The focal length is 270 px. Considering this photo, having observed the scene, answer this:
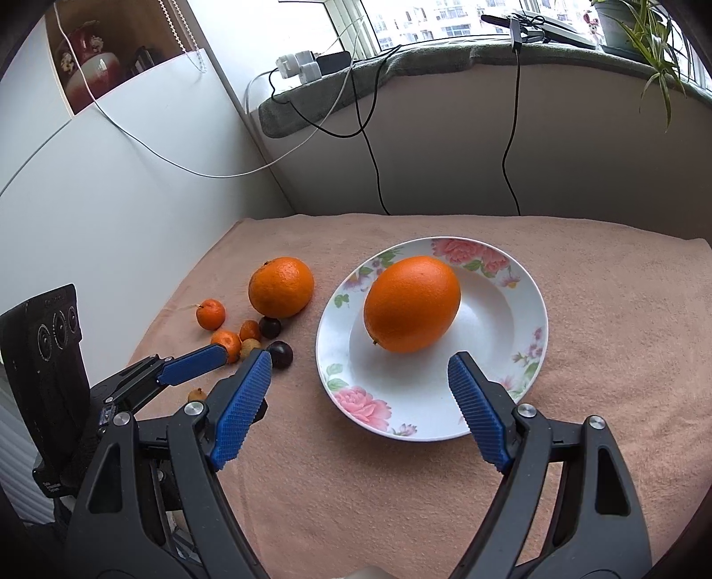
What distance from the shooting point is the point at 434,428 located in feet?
0.470

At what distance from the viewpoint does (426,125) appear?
352mm

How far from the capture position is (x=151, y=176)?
33.9cm

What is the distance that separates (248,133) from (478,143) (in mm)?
462

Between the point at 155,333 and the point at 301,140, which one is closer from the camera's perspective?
the point at 155,333

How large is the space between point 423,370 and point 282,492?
0.485 feet

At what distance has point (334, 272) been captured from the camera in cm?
31.0

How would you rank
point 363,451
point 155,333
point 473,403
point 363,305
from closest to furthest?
point 473,403 → point 363,451 → point 363,305 → point 155,333

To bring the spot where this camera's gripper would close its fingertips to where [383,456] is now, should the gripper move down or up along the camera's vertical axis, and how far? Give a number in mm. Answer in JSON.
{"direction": "down", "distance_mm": 83}

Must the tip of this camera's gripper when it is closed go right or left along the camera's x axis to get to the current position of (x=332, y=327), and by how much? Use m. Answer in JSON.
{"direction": "left", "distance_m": 0.022}

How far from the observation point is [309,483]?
0.161 metres

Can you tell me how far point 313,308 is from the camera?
0.284 metres

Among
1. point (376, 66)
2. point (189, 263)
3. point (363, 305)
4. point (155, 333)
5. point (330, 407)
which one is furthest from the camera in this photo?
point (189, 263)

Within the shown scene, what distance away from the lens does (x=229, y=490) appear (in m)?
0.166

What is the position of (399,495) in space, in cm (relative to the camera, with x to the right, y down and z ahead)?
(2.7, 13.9, 13.6)

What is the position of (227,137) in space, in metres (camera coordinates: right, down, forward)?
(-0.266, -0.295, 0.459)

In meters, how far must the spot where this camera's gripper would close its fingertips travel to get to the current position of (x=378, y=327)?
0.053

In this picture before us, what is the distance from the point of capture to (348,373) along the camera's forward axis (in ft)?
0.648

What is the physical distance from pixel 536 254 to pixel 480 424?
0.710ft

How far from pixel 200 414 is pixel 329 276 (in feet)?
0.816

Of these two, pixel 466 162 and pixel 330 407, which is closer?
pixel 330 407

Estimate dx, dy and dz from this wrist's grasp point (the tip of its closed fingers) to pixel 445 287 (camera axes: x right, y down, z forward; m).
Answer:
(0.056, -0.033, 0.044)

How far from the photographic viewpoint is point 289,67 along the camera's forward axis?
37.2cm

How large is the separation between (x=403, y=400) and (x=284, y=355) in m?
0.119

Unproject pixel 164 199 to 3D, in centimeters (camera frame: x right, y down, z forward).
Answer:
(-33.3, -14.2, 37.1)

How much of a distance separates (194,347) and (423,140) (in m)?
0.443
